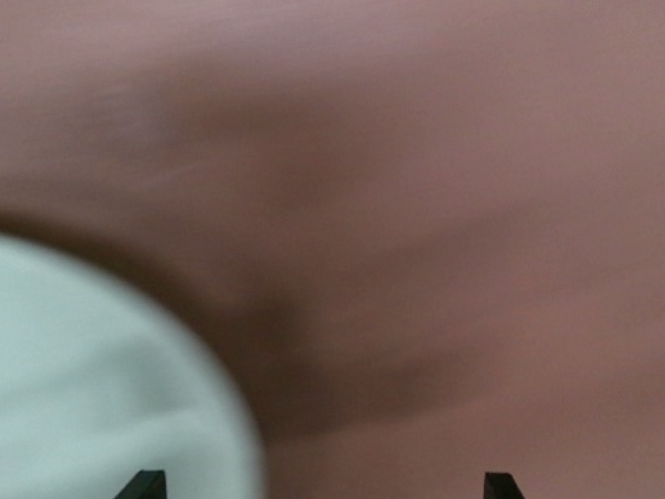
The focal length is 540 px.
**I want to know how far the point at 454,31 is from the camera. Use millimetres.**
174 mm

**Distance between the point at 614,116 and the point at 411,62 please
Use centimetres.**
7.9 cm

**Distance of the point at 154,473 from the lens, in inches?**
5.7 in

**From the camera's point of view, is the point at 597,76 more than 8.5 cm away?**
yes

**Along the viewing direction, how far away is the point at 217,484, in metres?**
0.200 m

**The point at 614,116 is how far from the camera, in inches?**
7.5 in

